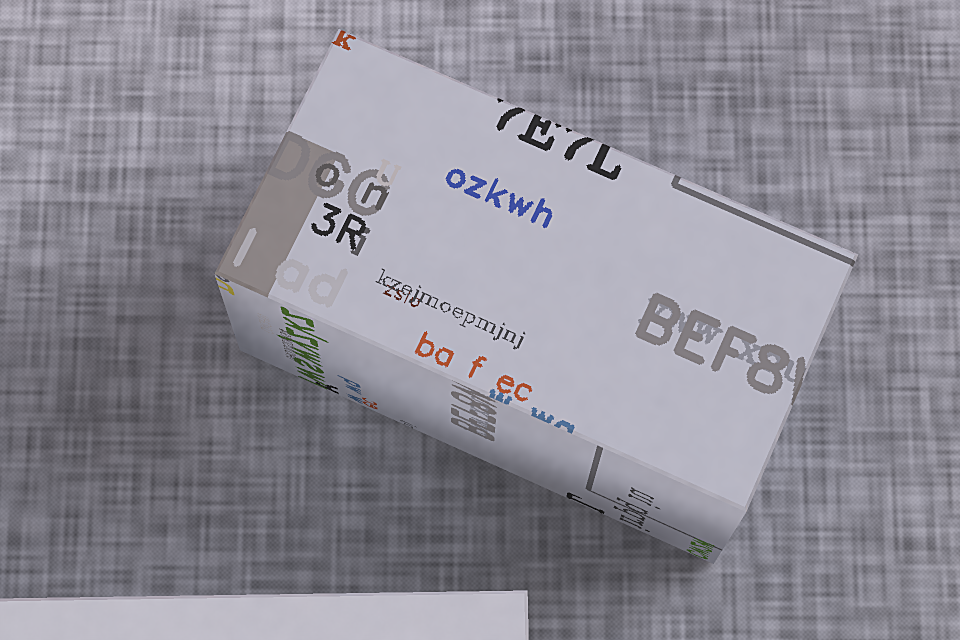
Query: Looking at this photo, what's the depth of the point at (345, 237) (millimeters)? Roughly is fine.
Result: The camera is 582mm from the point at (345, 237).
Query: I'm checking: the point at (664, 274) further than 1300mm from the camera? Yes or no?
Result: No
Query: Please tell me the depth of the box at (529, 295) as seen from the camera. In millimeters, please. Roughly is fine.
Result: It's 578mm away.
